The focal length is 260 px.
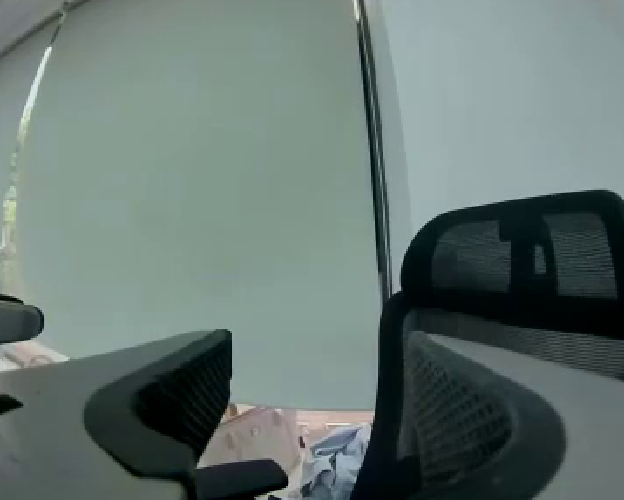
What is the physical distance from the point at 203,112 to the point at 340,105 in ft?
1.579

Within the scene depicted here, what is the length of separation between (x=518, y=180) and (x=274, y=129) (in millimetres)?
702

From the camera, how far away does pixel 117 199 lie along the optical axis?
837 mm

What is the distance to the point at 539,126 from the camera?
49.5cm

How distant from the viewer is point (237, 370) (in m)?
0.791

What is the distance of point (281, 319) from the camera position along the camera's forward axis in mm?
778

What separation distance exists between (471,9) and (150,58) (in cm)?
120.8

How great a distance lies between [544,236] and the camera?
0.983 feet

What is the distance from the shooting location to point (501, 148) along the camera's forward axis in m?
0.504

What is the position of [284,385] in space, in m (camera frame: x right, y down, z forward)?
(-0.079, 0.408, 0.767)

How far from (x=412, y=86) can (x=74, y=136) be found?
134.8 centimetres

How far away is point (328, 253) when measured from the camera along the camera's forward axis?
2.515 ft

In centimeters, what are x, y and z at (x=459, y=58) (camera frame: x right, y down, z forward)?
(38.1, -47.2, 50.6)

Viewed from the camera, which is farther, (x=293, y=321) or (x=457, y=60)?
(x=293, y=321)

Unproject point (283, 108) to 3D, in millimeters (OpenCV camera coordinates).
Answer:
(-95, -457, 776)

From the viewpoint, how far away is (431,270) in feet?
1.404

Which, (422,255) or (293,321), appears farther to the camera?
(293,321)

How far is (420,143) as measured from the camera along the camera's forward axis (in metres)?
0.516

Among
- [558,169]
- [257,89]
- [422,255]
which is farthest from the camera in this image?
[257,89]

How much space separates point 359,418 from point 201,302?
2.102 ft

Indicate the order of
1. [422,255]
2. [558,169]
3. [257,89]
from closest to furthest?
1. [422,255]
2. [558,169]
3. [257,89]

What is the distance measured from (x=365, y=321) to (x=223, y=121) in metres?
0.778

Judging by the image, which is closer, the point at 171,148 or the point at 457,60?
the point at 457,60
